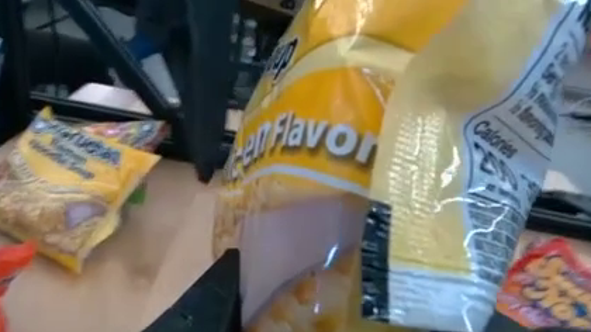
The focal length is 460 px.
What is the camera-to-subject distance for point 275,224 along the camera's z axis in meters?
0.071

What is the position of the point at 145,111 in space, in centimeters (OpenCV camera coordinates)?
(-20.5, -7.4, 60.7)

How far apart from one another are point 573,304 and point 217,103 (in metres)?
0.331

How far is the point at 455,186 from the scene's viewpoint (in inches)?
2.50

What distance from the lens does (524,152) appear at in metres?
0.068

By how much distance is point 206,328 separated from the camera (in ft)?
0.211

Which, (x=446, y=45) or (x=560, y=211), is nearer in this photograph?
(x=446, y=45)

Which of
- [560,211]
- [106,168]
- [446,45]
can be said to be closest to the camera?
[446,45]

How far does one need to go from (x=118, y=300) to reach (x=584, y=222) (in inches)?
20.33

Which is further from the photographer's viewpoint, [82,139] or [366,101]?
[82,139]

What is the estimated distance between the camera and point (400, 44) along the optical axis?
0.212 ft

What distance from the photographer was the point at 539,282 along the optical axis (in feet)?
1.188

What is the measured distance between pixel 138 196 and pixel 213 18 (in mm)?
303

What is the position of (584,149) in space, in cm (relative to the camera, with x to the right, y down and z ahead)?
(195.9, -10.2, 332.4)

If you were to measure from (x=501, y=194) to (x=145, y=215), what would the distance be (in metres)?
0.398

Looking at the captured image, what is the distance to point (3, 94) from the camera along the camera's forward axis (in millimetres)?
494

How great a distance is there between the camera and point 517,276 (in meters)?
0.370

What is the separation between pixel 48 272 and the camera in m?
0.334

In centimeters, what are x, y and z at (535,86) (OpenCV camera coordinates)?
(3.2, -1.0, 6.5)

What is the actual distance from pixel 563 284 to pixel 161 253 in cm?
31.9

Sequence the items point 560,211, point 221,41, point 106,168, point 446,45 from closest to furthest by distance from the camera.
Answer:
point 446,45, point 221,41, point 106,168, point 560,211

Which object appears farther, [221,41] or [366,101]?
[221,41]

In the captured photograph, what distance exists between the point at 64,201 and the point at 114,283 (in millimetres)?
78
